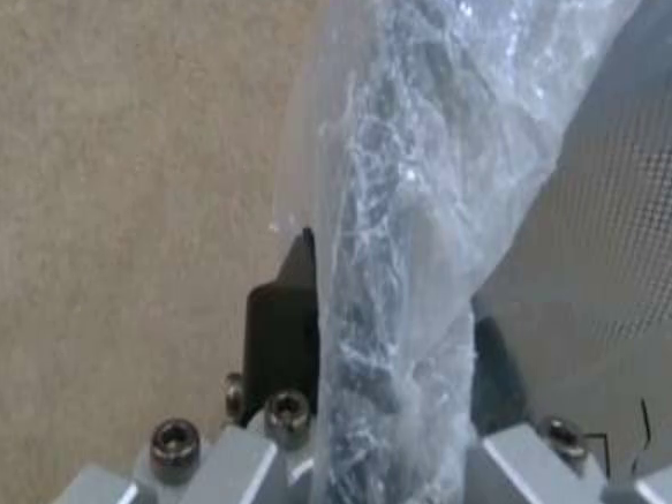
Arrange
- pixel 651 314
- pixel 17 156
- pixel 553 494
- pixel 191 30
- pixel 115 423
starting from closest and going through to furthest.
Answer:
pixel 553 494 → pixel 651 314 → pixel 115 423 → pixel 17 156 → pixel 191 30

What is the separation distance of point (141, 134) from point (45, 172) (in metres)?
0.084

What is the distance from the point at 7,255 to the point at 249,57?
0.250 meters

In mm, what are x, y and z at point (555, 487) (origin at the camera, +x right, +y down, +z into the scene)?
(31, 25, 83)

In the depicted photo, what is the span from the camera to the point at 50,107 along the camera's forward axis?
478 mm

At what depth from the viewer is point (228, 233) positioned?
0.469 m

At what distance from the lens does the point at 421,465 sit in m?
0.094

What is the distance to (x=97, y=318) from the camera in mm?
425

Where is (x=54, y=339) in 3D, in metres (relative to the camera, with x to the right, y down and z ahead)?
(-0.218, 0.051, 0.413)

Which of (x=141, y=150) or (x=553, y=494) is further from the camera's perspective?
(x=141, y=150)

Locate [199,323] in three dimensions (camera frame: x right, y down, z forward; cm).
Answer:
(-10.8, 4.3, 43.9)

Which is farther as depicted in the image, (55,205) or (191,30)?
(191,30)

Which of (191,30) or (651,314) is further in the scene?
(191,30)

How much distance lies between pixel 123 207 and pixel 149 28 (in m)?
0.141

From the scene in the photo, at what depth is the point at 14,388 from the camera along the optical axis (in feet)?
1.298

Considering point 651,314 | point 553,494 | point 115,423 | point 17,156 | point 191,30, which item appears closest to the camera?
point 553,494

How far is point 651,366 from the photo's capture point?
25.1 centimetres

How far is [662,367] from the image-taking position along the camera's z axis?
0.814 ft

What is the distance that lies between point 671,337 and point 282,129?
1.129ft

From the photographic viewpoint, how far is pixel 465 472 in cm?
9.6

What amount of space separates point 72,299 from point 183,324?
9.1 centimetres

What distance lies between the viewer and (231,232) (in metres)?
0.470

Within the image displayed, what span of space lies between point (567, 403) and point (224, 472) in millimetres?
238
